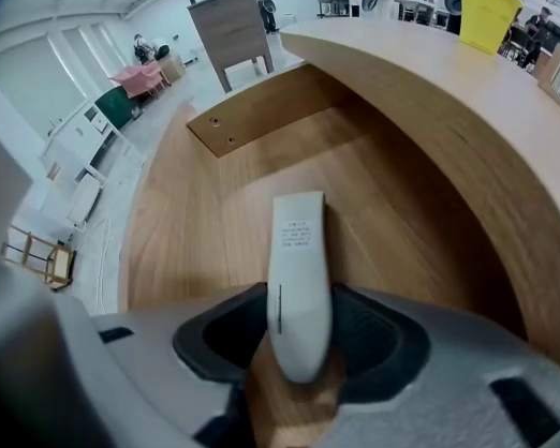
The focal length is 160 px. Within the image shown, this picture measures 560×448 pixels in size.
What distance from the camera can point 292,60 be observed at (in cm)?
117.2

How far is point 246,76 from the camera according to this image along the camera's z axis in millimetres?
1204

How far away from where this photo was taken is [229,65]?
0.90 metres

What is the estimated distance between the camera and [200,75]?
6.008ft
